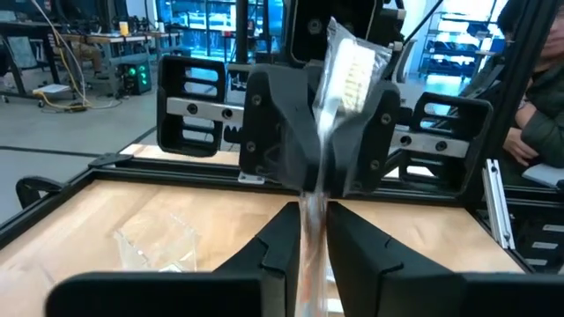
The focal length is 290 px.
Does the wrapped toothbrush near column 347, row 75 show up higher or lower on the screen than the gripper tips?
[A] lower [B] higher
[B] higher

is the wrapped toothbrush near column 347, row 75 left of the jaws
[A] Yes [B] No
[B] No

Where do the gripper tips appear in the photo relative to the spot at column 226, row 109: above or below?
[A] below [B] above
[A] below

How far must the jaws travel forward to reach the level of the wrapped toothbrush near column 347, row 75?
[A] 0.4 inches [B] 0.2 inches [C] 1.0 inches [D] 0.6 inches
[C] 1.0 inches

